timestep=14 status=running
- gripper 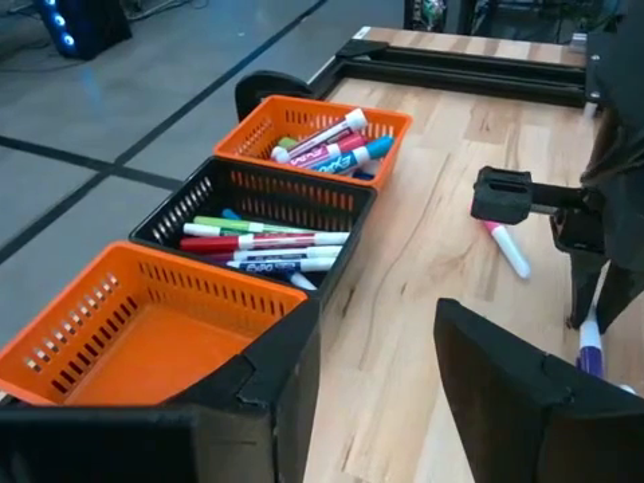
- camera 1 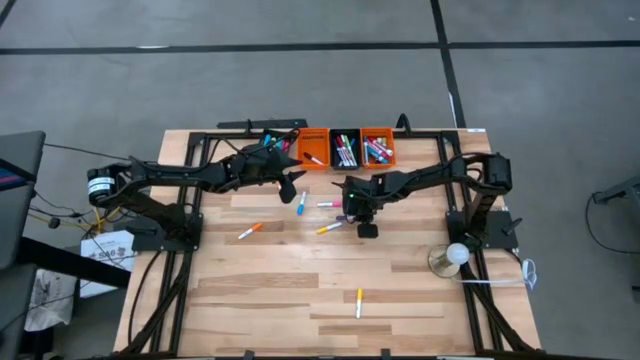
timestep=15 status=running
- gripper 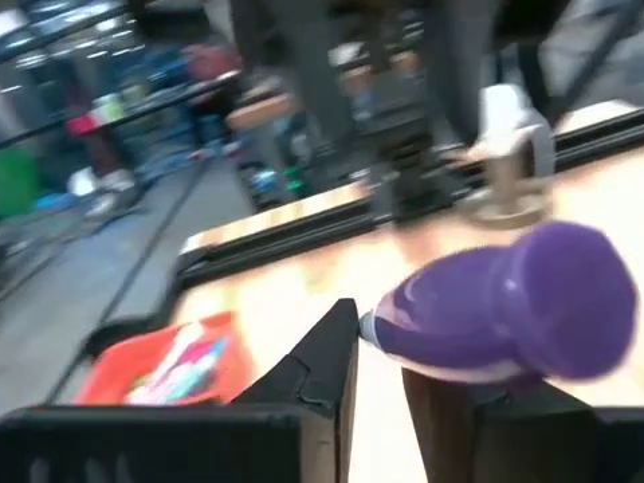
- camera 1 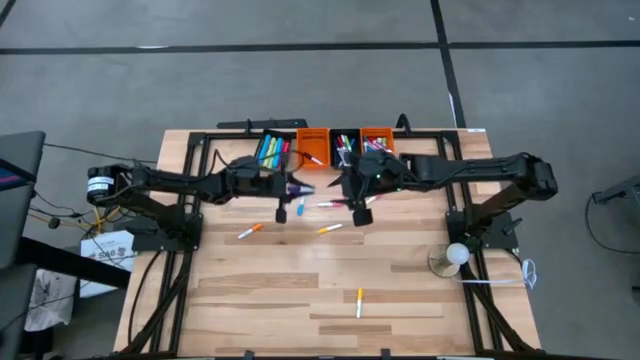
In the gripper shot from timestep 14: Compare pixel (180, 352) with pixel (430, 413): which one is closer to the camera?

pixel (430, 413)

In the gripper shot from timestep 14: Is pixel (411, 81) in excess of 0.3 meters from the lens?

yes

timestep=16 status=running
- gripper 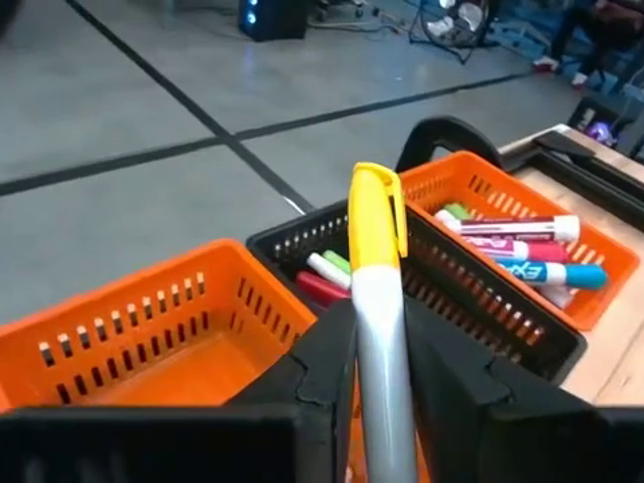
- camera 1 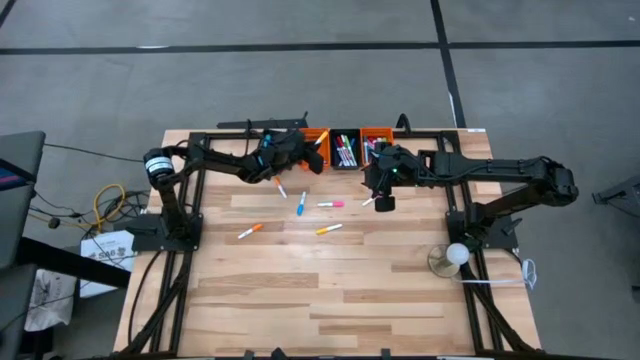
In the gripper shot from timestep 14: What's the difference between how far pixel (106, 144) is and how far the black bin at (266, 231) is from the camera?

1.833 meters

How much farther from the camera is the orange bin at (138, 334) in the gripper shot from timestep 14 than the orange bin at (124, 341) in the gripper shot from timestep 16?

0.117 meters

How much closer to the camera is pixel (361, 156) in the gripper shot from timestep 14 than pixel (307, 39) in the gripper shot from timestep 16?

3.000 meters

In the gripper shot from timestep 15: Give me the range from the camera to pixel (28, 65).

3.829 meters

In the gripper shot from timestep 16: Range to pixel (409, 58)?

3.564 meters

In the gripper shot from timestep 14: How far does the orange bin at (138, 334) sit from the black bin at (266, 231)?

0.121 meters

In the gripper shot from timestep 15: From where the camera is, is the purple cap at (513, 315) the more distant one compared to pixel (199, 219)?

no

